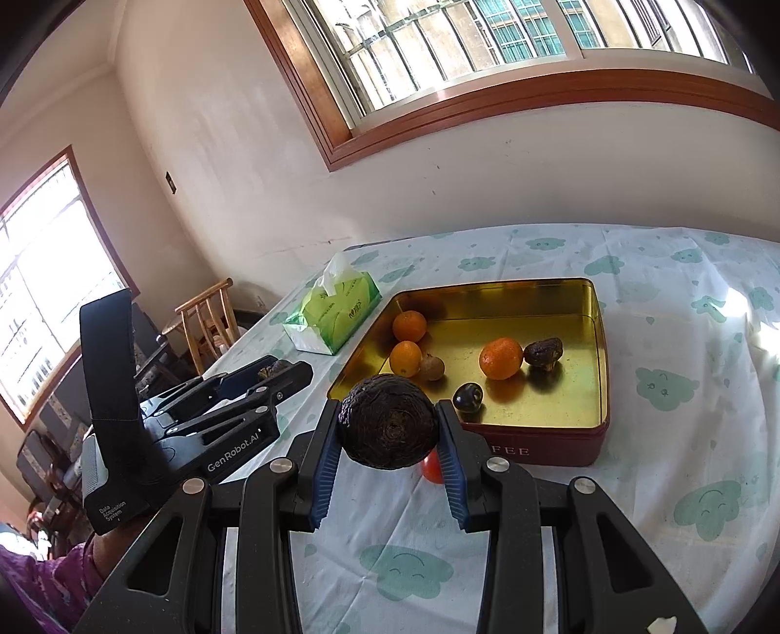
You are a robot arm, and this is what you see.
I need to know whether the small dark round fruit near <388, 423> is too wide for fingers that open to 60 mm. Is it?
no

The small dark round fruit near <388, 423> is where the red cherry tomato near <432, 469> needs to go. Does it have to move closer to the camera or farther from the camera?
closer

